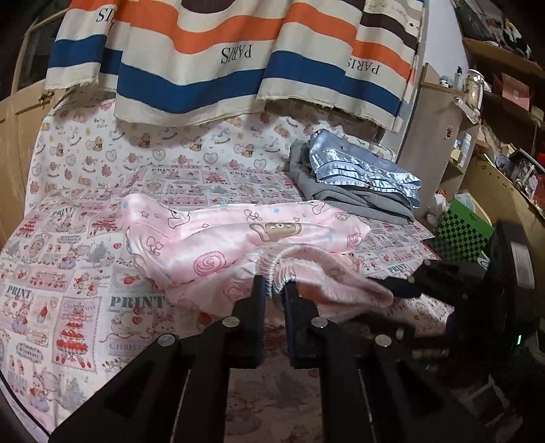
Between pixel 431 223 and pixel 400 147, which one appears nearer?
pixel 431 223

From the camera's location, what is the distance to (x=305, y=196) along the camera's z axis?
40.8 cm

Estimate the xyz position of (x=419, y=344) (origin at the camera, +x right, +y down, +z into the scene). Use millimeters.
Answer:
(117, 92, 115)

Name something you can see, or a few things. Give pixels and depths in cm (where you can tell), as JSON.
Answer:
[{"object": "patterned sheet", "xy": [68, 273]}, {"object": "elastic waistband", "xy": [276, 269], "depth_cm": 11.5}, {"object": "green checkered box", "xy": [463, 232]}]

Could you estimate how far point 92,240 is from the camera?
0.607ft

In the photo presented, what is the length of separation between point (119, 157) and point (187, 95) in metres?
0.230

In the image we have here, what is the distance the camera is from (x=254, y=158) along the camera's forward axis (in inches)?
20.45

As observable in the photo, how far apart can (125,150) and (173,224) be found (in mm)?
359

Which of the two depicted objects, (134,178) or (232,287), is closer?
(232,287)

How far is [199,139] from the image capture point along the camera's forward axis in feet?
1.448

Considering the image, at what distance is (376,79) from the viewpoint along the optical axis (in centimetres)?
42.4

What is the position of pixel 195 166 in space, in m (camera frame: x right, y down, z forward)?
(-0.171, -0.137, 0.433)

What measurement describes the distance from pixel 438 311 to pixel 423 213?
495 millimetres

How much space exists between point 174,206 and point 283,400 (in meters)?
0.277

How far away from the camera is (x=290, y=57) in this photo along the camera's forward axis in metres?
0.313

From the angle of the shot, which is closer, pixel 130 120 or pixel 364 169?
pixel 130 120

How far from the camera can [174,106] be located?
0.309 m

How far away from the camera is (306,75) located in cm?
37.4
